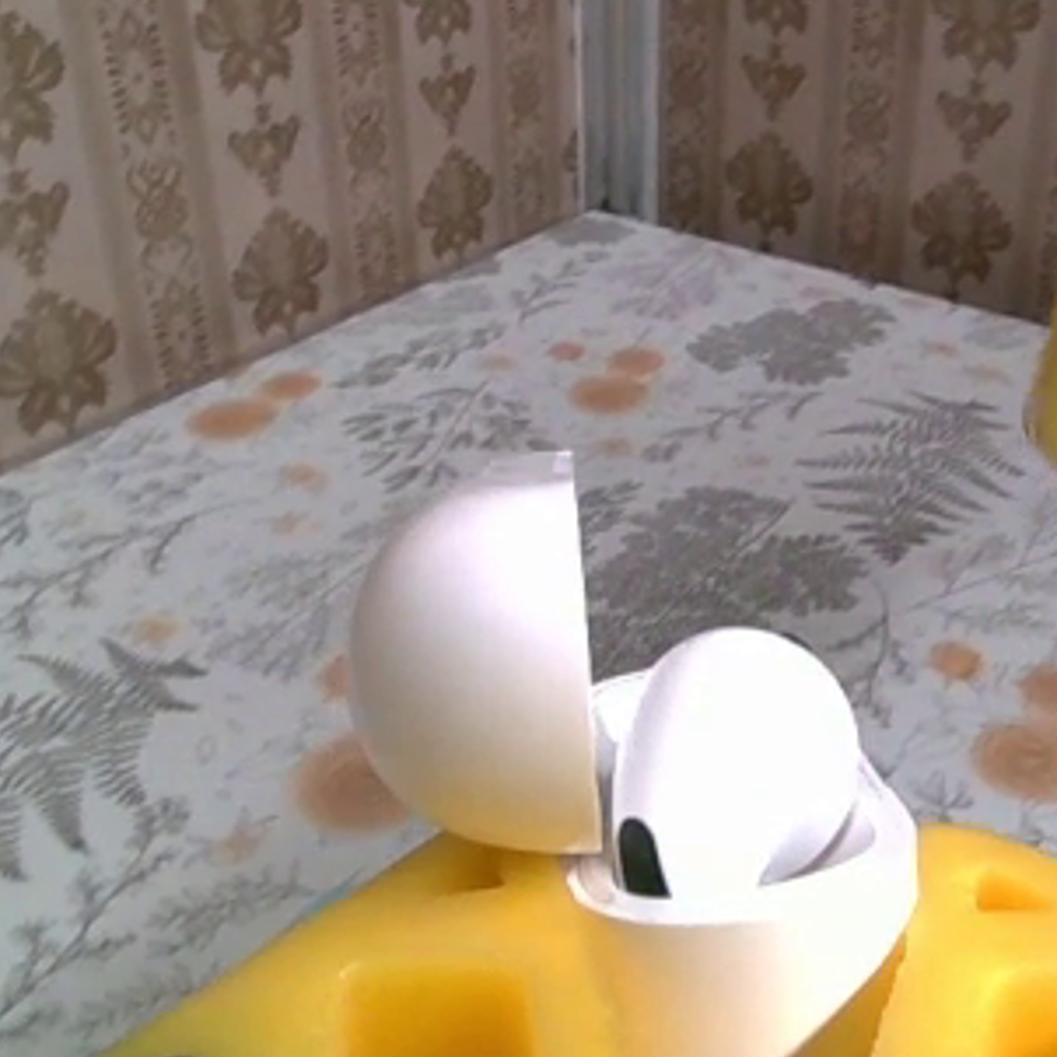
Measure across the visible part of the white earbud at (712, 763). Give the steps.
Real span ≈ 1.4 cm
Opposite edges: (617, 763), (855, 763)
Span in the image = 855 - 617 = 238 px
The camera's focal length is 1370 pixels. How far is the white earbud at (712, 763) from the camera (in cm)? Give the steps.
Depth = focal length · real span / span in the image = 1370 · 1.4 / 238 = 8.1 cm
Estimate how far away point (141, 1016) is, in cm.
36.0
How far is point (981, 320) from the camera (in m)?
0.782
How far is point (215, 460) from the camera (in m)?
0.619
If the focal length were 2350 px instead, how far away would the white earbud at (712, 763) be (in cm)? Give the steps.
Depth = focal length · real span / span in the image = 2350 · 1.4 / 238 = 13.8 cm
